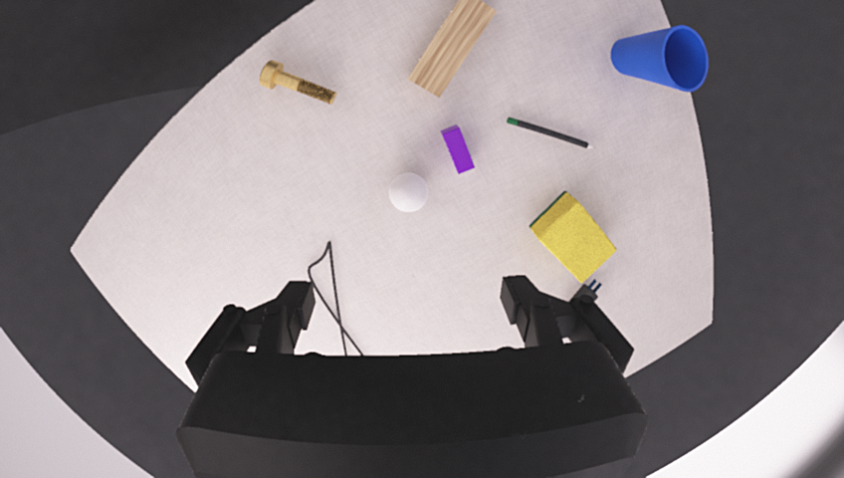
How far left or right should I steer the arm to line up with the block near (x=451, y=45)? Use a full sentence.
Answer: Taken left-right from the claw, the block near (x=451, y=45) is located 48 millimetres to the right.
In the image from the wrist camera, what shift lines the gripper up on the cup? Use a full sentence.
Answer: The end effector points straight at the cup after shifting 234 millimetres to the right and 109 millimetres up.
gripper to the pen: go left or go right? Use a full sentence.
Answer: Aligning the TCP with the pen requires a shift to the right.
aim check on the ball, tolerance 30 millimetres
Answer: no
